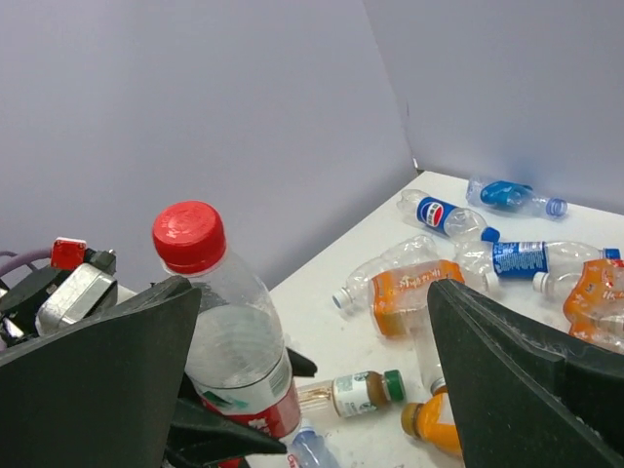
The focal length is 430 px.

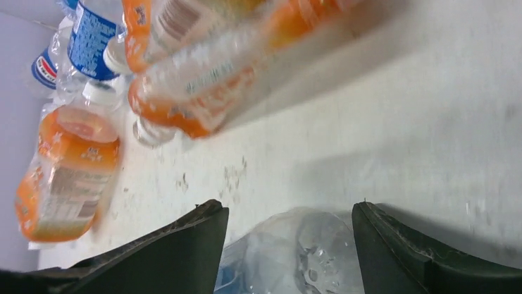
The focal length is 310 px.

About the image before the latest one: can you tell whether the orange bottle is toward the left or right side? Right
